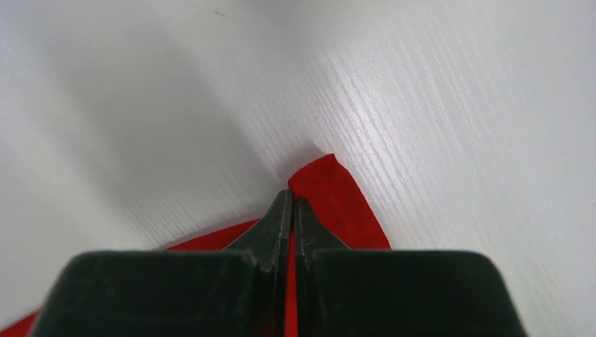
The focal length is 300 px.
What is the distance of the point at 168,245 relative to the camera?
0.516ft

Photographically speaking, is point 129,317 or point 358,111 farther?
point 358,111

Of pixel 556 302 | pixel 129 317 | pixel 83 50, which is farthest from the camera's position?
pixel 556 302

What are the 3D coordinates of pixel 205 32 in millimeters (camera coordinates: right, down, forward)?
(-42, -61, 136)

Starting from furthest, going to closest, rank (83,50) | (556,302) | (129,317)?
(556,302) → (83,50) → (129,317)

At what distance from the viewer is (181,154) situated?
146mm

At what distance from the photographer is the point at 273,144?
150 mm

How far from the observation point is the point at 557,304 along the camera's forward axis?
0.644 feet

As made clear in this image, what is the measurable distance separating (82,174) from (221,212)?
67mm

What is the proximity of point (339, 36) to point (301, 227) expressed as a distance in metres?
0.09

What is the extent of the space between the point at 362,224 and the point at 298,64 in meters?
0.09

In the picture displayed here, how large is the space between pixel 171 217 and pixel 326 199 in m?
0.08

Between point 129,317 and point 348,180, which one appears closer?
point 129,317

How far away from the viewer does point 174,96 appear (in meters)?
0.14

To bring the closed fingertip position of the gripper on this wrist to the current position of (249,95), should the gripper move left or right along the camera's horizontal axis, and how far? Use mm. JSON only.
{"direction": "left", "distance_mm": 21}

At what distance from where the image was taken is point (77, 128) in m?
0.14

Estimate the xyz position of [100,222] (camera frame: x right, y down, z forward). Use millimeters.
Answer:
(-98, 26, 148)

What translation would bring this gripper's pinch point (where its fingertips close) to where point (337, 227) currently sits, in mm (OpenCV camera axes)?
(22, 13, 9)

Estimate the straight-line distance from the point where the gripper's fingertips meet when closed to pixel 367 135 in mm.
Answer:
51

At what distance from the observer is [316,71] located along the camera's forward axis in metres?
0.14

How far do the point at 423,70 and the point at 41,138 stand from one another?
183mm

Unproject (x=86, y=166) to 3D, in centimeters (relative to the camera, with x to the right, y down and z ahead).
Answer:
(-10.0, -0.2, 14.1)

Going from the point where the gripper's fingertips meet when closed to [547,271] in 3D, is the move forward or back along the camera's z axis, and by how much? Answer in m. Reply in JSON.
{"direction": "forward", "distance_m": 0.040}

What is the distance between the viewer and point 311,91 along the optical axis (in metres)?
0.15

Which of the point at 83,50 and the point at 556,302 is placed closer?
the point at 83,50

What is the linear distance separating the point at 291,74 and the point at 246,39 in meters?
0.03

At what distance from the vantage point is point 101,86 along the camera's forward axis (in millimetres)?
135
